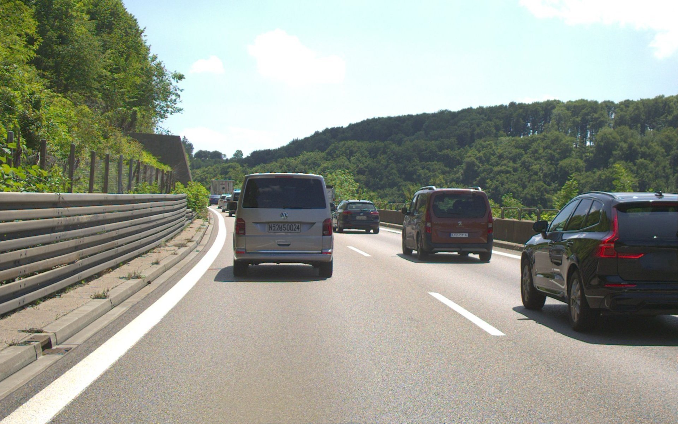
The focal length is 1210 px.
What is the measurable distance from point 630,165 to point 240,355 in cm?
3417

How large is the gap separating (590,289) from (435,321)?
2.13m

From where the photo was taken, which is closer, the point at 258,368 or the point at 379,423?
the point at 379,423

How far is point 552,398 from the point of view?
924 cm

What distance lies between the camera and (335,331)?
538 inches

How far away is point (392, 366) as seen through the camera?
10878mm

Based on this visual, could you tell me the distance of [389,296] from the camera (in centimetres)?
1859

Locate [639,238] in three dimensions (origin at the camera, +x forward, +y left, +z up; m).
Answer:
(12.81, -3.21, -0.32)

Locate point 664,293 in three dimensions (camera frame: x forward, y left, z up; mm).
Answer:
(12376, -3355, -872)

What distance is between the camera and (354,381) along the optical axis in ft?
33.1

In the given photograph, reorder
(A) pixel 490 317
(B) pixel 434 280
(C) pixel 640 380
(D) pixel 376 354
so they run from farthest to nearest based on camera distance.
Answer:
(B) pixel 434 280 > (A) pixel 490 317 > (D) pixel 376 354 > (C) pixel 640 380

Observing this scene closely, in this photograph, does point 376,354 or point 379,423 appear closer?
point 379,423

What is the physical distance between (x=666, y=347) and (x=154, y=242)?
1636cm

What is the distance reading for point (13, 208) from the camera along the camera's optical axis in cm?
1319

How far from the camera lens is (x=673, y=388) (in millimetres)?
9922

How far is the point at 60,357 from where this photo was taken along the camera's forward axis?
37.9 feet

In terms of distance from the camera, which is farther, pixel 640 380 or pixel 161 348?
pixel 161 348

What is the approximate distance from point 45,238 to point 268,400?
20.7 feet

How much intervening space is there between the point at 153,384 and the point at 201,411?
134cm

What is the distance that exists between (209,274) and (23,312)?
372 inches

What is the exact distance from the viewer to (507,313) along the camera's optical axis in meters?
16.2

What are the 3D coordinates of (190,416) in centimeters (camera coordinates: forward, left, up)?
(834, 101, -142)

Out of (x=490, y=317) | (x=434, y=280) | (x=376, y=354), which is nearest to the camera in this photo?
(x=376, y=354)
